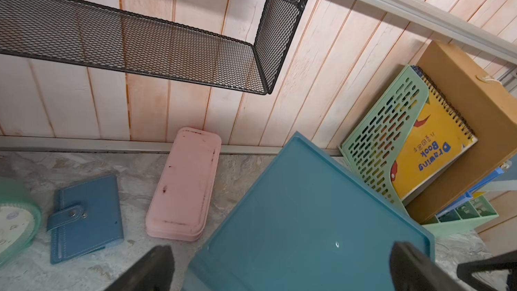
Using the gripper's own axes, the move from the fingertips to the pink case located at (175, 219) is 16.5 centimeters to the left, 20.6 centimeters down and 19.6 centimeters forward.
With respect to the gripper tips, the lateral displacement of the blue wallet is 27.9 centimeters to the left.
